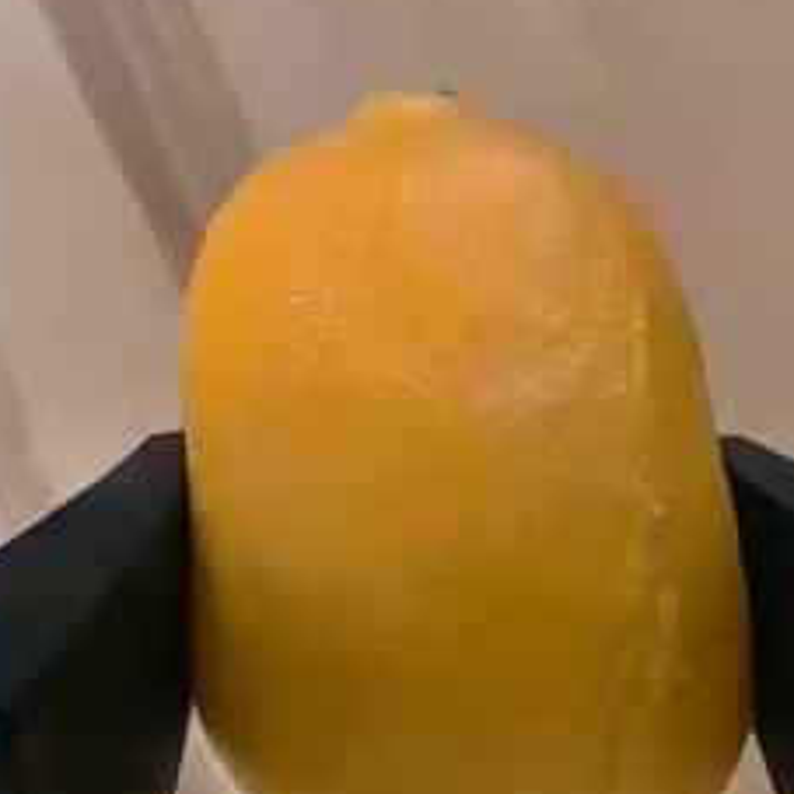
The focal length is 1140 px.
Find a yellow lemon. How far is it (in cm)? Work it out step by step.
Position in the image: (473, 620)
Opposite edges: (193, 523), (728, 504)
Apparent size = √((728 - 193)² + (523 - 504)²) = 535 px
Physical size ≈ 4.3 cm
Distance = focal length × physical size / apparent size = 1140 × 4.3 / 535 = 9.2 cm
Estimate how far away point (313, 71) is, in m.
0.206
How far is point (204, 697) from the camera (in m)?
0.093
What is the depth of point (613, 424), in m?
0.089
